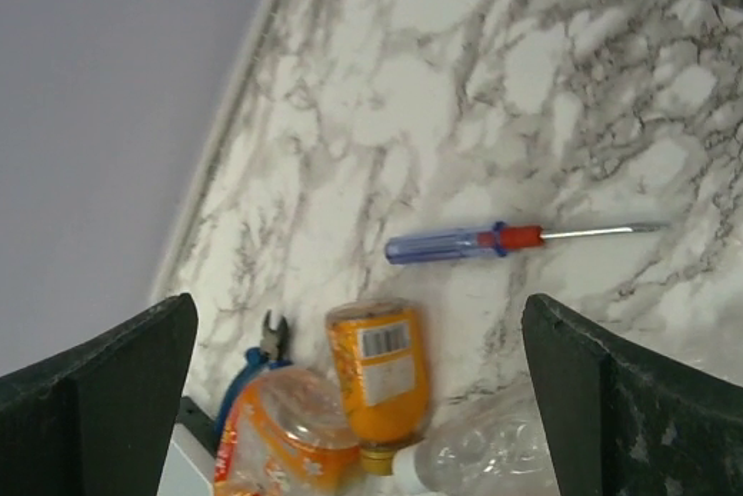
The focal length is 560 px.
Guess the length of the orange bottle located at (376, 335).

Estimated 10.4 cm.

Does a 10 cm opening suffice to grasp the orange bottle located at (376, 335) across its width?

yes

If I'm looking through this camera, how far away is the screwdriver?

I'd say 36.8 cm.

